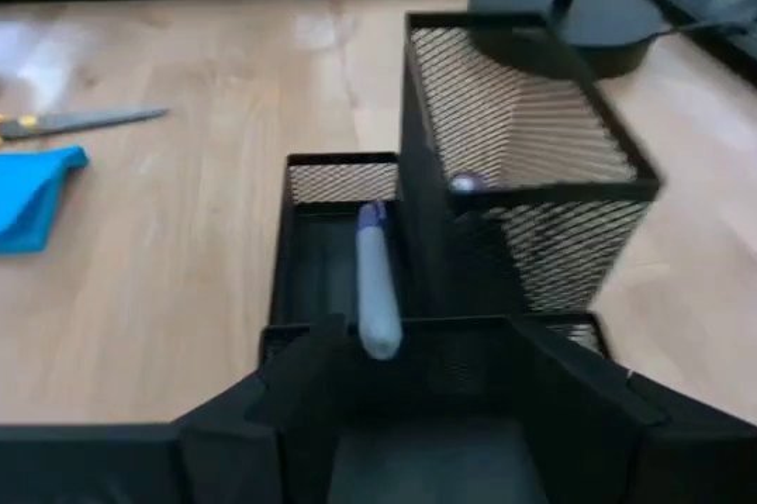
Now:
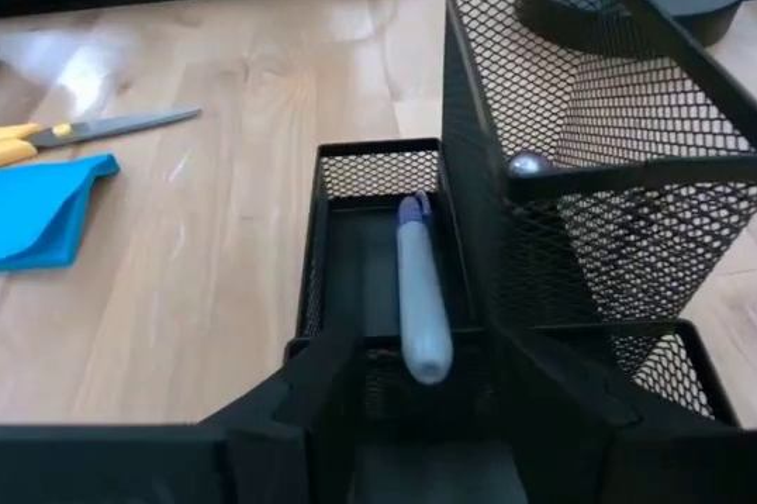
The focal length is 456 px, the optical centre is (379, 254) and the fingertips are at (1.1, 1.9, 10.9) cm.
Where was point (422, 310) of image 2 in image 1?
[378, 305]
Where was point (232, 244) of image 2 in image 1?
[202, 235]
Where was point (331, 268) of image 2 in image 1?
[296, 265]
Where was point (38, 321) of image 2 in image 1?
[10, 303]
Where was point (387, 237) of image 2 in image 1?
[348, 239]
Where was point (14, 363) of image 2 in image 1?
out of view
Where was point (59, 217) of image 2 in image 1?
[33, 204]
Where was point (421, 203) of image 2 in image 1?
[378, 210]
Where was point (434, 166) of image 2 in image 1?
[391, 177]
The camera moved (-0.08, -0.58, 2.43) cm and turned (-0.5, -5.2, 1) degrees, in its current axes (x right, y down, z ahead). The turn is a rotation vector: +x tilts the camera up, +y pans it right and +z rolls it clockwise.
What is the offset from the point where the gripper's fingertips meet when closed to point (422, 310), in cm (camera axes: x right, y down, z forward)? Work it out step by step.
Same point in image 1: (378, 305)
Lens distortion: small
Without the rotation = (378, 305) rotated by (0.5, 5.2, -1) degrees = (420, 301)
Shift in y = 301 - 310 = -9 px, too small to triangulate
Estimated depth ≈ 12.1 cm
Right of the camera = (x - centre x) * depth / focal length = (422 - 379) * 12.1 / 456 = 1.1 cm
Down from the camera = (y - centre y) * depth / focal length = (310 - 254) * 12.1 / 456 = 1.5 cm
Offset = (right, down, depth) - fingertips = (1.1, 1.5, 12.1) - (1.1, 1.9, 10.9) = (0.0, -0.4, 1.2) cm
Would the fingertips close on that exact spot? maybe
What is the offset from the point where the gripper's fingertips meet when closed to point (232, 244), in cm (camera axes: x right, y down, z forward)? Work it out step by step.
Same point in image 1: (202, 235)
Lens distortion: small, but there's too little parallax to triangulate reliably
Estimated depth ≈ 21.0 cm
Right of the camera = (x - centre x) * depth / focal length = (232 - 379) * 21.0 / 456 = -6.8 cm
Down from the camera = (y - centre y) * depth / focal length = (244 - 254) * 21.0 / 456 = -0.5 cm
Offset = (right, down, depth) - fingertips = (-6.8, -0.5, 21.0) - (1.1, 1.9, 10.9) = (-7.9, -2.4, 10.1) cm
Would the fingertips close on that exact spot? no
